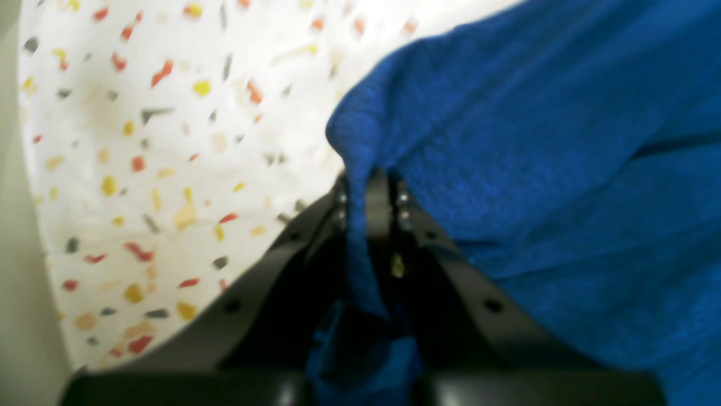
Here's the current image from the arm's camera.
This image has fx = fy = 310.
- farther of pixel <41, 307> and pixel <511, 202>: pixel <41, 307>
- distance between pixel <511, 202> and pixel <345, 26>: 0.126 m
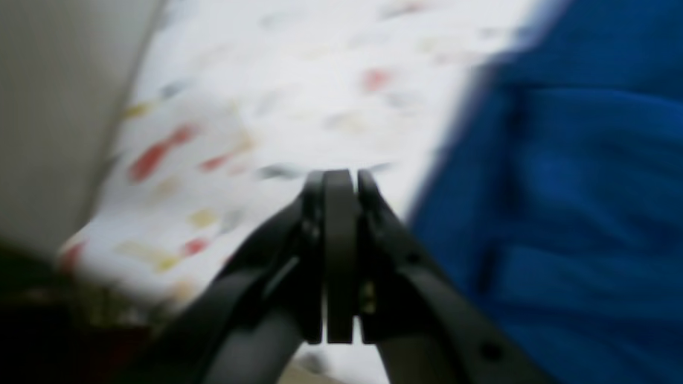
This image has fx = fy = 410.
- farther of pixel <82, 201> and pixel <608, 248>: pixel <82, 201>
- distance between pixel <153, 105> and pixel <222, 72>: 0.036 m
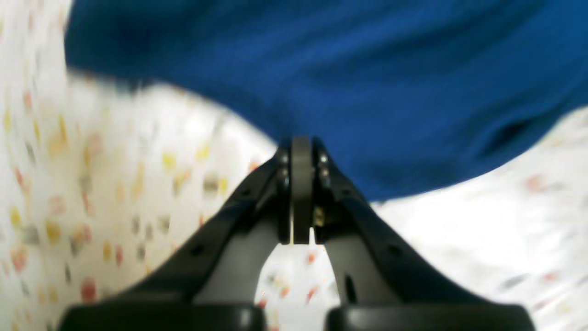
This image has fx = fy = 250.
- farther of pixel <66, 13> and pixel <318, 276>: pixel <66, 13>
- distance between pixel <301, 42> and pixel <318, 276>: 0.165 m
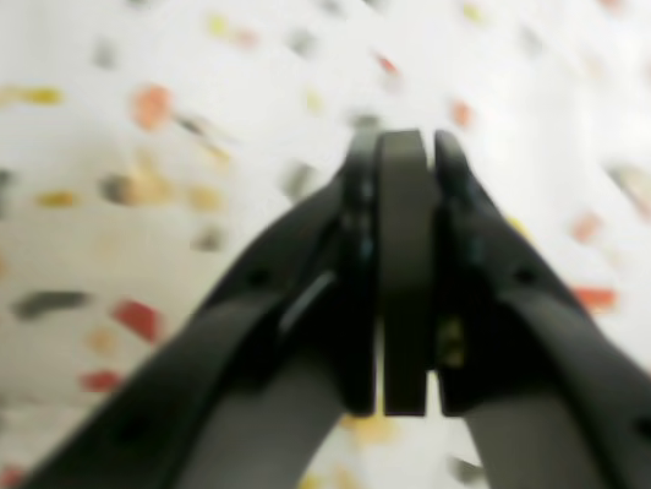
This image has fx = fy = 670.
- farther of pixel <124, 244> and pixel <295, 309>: pixel <124, 244>
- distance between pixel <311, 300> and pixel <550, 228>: 0.109 m
